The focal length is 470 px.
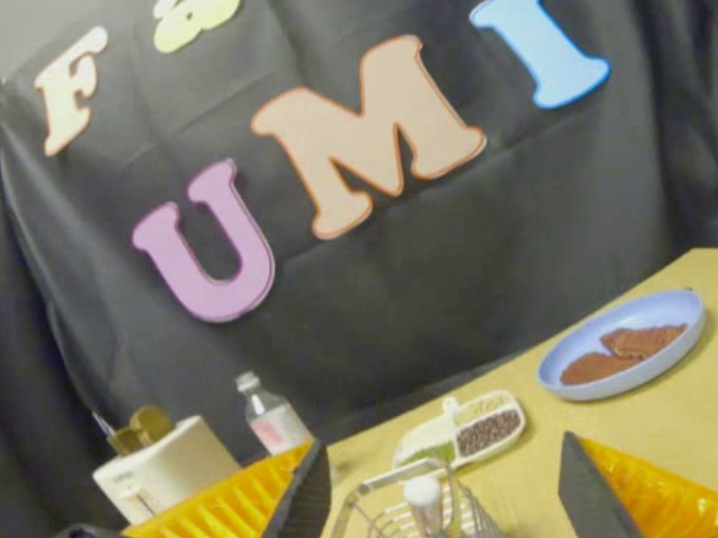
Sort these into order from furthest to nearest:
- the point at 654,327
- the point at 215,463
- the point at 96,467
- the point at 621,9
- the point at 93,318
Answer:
the point at 93,318 > the point at 96,467 > the point at 621,9 > the point at 215,463 > the point at 654,327

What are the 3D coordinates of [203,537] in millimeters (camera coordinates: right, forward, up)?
(-40, 91, -71)

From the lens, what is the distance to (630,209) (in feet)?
2.322

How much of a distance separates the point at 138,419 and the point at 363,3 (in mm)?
938

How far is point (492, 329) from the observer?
82.9 cm

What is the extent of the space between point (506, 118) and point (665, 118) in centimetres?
29.3

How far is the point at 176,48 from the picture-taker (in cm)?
92.2

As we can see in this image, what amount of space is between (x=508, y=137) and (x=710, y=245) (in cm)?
43.5

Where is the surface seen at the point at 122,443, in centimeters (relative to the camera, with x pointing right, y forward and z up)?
(-32.7, 54.0, -26.0)

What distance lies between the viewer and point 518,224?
79.5 centimetres

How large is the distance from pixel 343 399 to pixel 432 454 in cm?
45.3

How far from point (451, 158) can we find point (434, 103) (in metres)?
0.126

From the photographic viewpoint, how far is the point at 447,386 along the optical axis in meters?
0.857

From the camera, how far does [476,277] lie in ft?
2.706

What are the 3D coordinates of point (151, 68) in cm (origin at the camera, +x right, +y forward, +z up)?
(-50.1, 93.0, 51.1)

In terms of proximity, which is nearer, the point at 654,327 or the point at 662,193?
the point at 654,327

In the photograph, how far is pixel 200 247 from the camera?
0.919m

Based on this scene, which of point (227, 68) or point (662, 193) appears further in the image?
point (227, 68)

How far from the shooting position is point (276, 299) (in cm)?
90.3

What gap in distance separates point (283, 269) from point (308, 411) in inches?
12.84

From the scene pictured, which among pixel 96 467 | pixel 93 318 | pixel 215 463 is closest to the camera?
pixel 215 463

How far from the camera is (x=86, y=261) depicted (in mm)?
948
